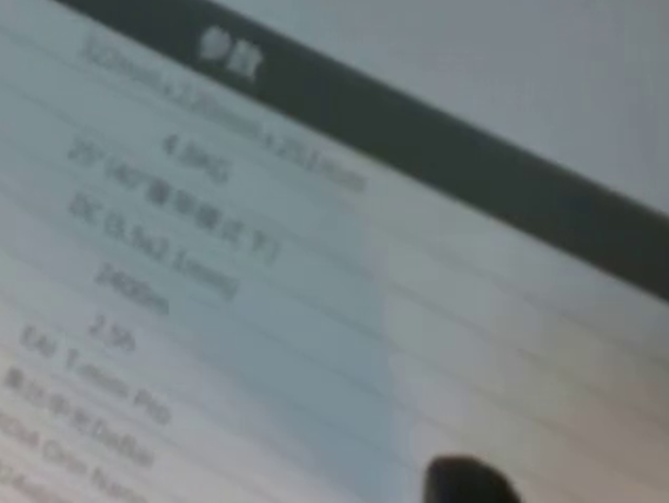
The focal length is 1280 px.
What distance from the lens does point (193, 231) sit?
0.460 ft

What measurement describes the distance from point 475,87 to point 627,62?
15 mm

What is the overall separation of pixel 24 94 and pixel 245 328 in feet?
0.123

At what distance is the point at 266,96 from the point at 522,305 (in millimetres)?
34

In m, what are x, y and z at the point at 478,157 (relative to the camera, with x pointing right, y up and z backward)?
(0.015, 0.010, -0.132)

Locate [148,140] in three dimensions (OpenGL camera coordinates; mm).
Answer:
(-21, 12, -141)

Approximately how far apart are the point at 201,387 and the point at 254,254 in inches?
0.64

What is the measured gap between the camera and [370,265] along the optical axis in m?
0.136

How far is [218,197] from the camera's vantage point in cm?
13.9

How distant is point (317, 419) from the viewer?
0.456 feet

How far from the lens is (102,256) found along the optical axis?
0.143 m

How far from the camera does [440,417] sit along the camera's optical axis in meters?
0.136

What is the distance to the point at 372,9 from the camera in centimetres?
13.3

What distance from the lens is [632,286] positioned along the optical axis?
131mm

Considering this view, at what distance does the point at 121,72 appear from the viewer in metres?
0.141

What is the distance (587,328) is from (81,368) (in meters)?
0.056

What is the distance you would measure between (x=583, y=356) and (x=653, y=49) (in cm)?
3.1

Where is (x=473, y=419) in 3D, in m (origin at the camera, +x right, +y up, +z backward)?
(0.014, -0.017, -0.135)
